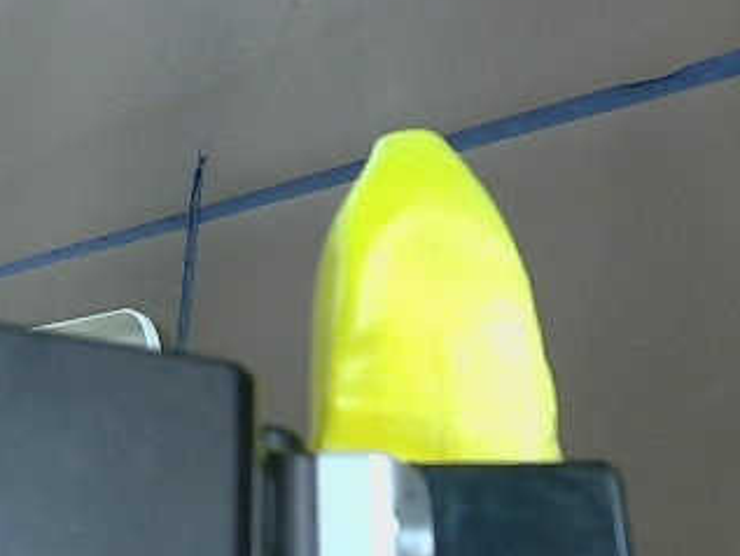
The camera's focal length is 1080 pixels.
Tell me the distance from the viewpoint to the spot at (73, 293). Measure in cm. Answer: 72.1 cm
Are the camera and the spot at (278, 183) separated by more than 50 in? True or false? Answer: False
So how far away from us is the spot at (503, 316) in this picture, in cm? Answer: 13.9 cm
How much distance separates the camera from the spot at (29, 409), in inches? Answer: 3.7 in
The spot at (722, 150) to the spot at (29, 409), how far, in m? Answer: 0.350 m
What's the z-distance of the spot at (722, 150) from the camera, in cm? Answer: 40.2 cm
